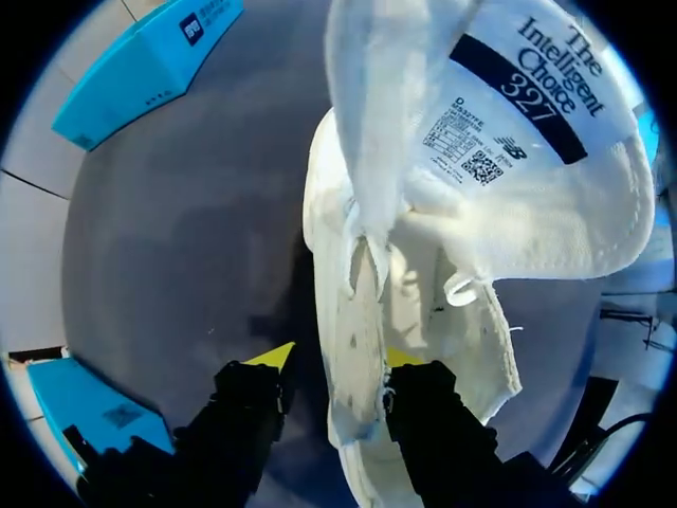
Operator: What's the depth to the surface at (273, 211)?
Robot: around 17.1 cm
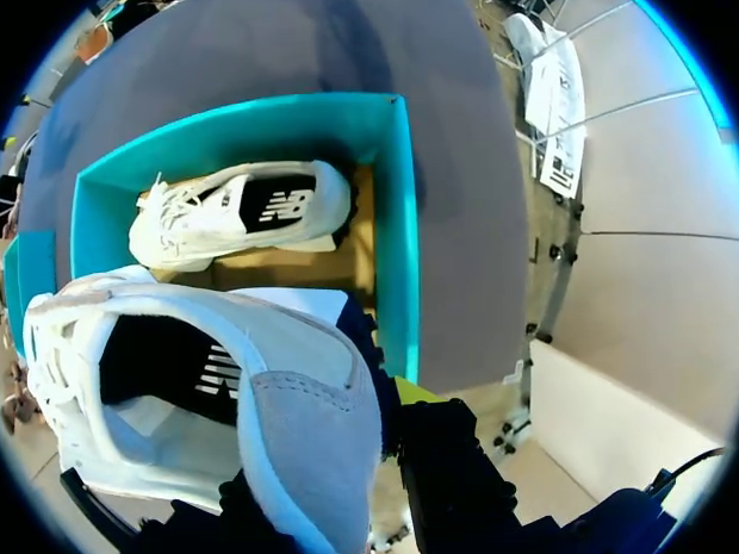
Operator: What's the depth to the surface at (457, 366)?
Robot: around 33.7 cm
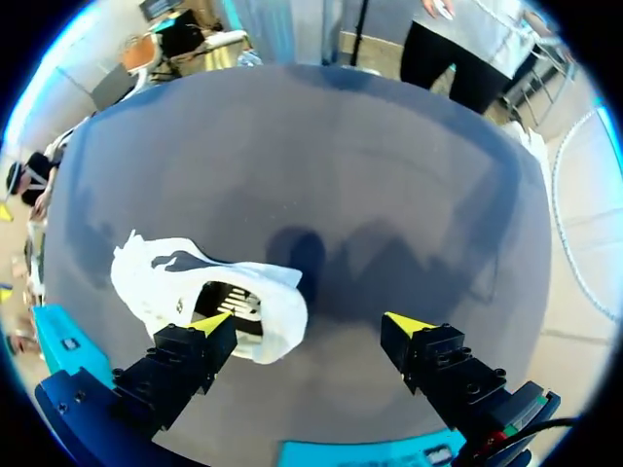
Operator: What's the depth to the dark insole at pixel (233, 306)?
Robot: around 20.1 cm
